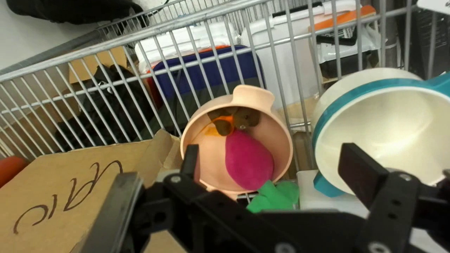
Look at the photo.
**the peach bowl @ <211, 158> vs the white bowl @ <379, 119>, which is further away
Return JSON.**
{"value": "peach bowl"}

**For the log: distance between the white bowl @ <379, 119> and the cardboard box @ <84, 189> (mm)? Return JSON.**
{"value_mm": 329}

**What does the pink toy fruit @ <249, 161> measure across (mm)? Return JSON.**
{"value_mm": 52}

**What's the depth to the cardboard box @ <84, 189> (mm)? Return JSON.**
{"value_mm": 290}

